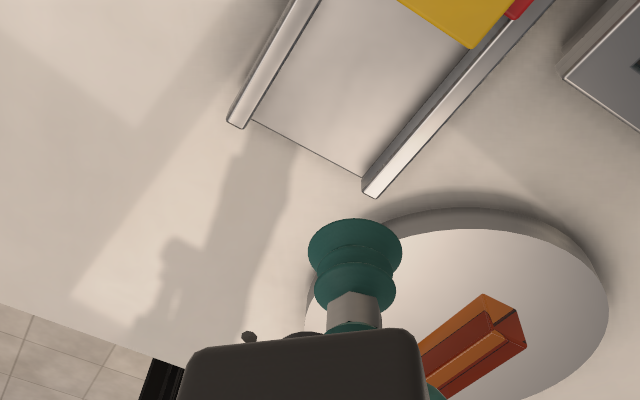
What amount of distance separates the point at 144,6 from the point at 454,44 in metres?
0.135

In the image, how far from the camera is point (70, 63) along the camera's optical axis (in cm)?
24.1

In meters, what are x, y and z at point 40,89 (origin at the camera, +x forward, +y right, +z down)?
(0.251, -0.138, -0.054)

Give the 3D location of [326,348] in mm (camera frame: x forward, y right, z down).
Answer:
(64, 1, 19)

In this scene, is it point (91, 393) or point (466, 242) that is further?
point (91, 393)

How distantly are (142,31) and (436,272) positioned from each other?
198 mm

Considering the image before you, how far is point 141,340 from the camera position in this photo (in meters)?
0.381

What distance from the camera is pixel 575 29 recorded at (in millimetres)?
219

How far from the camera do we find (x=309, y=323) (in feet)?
1.076

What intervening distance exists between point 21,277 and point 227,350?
0.334 metres

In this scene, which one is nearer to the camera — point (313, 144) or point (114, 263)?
point (313, 144)

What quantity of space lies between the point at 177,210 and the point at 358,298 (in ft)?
0.668

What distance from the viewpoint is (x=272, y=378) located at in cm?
6.3

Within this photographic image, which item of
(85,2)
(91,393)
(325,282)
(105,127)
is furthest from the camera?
(91,393)

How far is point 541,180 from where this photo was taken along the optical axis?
270 millimetres

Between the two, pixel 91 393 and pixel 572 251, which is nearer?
pixel 572 251

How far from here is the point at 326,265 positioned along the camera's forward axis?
0.125 m

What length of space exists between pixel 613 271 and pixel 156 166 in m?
0.277

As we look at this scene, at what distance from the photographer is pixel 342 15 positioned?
208mm

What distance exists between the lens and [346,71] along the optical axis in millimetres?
223

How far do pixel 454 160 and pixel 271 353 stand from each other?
0.217 m

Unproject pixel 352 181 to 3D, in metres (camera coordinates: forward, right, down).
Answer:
(0.276, 0.018, -0.010)

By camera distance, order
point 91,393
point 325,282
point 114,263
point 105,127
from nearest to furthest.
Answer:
1. point 325,282
2. point 105,127
3. point 114,263
4. point 91,393
